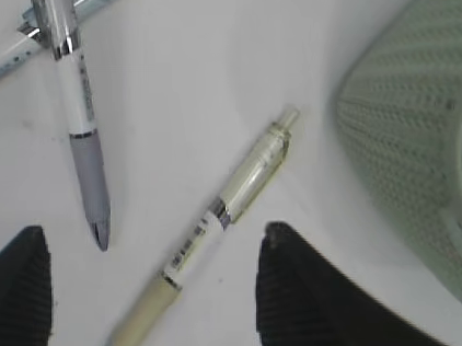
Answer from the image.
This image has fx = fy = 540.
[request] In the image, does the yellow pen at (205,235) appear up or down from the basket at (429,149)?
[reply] Down
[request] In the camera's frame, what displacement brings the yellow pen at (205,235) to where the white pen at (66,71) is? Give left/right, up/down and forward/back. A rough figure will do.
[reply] 2 inches to the left, then 3 inches up, then 1 inch back
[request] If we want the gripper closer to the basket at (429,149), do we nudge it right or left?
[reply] Right
